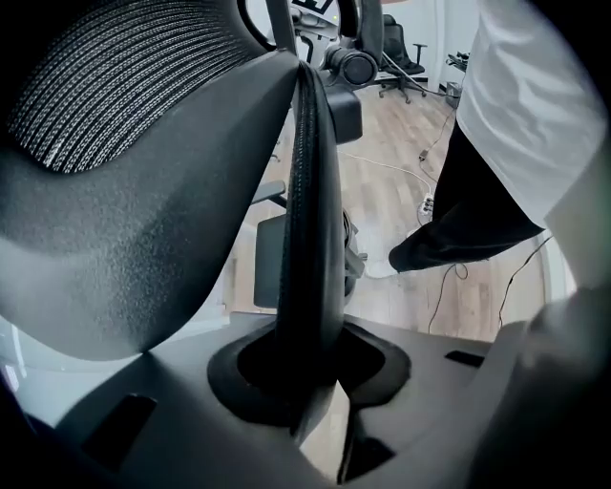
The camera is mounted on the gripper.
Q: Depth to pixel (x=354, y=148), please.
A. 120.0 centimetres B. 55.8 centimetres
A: A. 120.0 centimetres
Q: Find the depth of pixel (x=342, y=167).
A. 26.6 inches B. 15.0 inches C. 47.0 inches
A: C. 47.0 inches
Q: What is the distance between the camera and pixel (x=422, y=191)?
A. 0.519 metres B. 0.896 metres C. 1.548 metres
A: B. 0.896 metres
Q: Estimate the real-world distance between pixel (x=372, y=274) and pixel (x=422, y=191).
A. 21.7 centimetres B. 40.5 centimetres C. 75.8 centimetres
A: C. 75.8 centimetres
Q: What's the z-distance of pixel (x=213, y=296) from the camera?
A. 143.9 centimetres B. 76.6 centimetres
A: A. 143.9 centimetres
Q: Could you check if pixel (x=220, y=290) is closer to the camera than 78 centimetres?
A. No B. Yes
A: A. No
